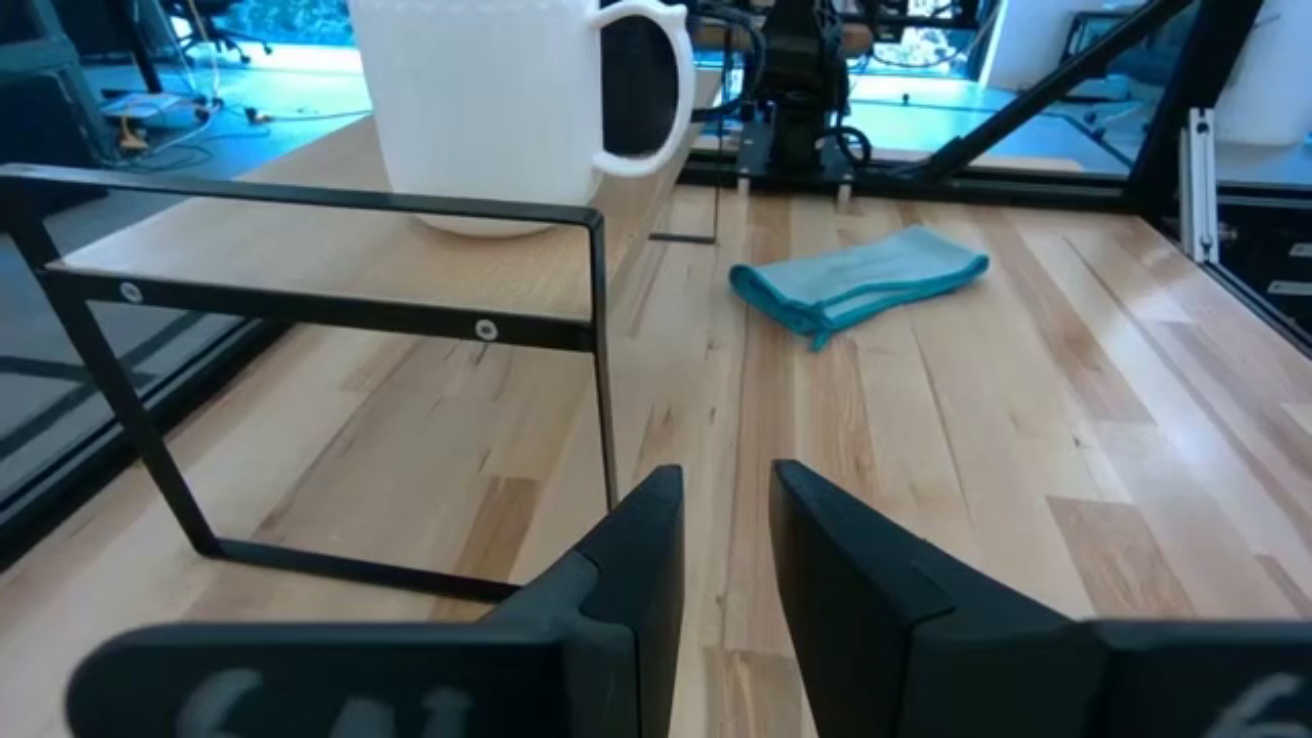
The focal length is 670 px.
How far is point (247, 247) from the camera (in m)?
0.244
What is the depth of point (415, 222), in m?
0.266
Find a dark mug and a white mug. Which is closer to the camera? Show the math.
Dark mug: at (648, 121), depth ≈ 27.1 cm
White mug: at (480, 64), depth ≈ 21.0 cm
Depths: 21.0 < 27.1
Closer to the camera: white mug
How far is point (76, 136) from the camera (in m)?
2.803
